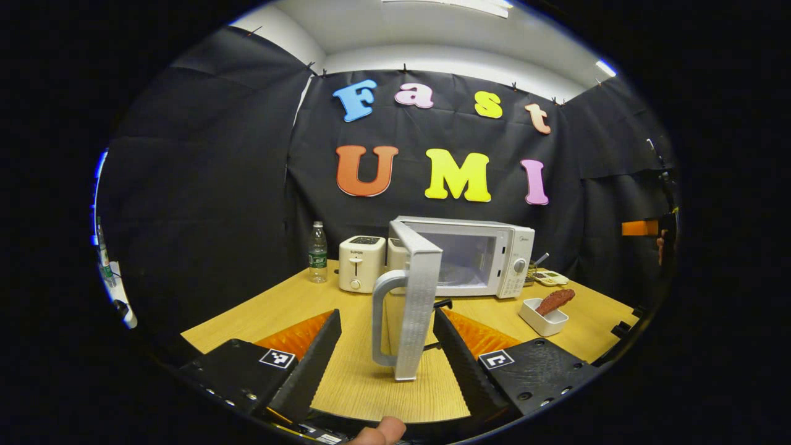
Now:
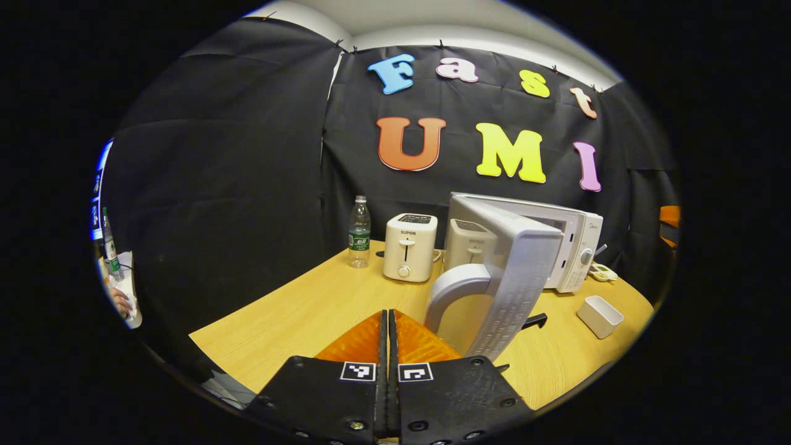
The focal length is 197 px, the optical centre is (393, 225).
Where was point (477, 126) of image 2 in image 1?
[427, 152]
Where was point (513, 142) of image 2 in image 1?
[460, 165]
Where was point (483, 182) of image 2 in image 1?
[431, 204]
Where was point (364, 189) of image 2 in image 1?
[323, 213]
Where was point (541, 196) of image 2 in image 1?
[486, 213]
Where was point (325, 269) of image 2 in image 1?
[290, 284]
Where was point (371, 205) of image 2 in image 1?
[329, 229]
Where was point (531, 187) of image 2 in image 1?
[476, 206]
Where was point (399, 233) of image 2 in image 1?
[349, 253]
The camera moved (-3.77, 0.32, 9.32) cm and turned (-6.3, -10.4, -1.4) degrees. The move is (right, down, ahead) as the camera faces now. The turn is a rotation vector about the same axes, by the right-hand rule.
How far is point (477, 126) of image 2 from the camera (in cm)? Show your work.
Match in image 1: (427, 152)
Lens distortion: too large to triangulate
Estimated depth: about 73.2 cm
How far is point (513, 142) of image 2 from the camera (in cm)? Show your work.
Match in image 1: (460, 165)
Lens distortion: too large to triangulate
Estimated depth: about 70.7 cm
